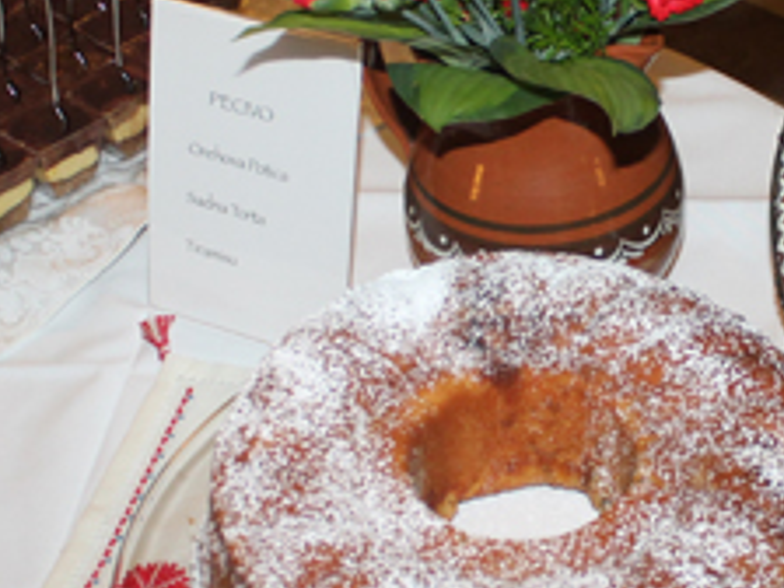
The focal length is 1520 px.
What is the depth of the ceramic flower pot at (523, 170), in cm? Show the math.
Opposite edges: (383, 124), (674, 140)
True size ≈ 18.9 cm
Size in the image = sqrt((674 - 383)^2 + (140 - 124)^2) = 291 px
Depth = focal length * true size / size in the image = 1520 * 18.9 / 291 = 98.7 cm
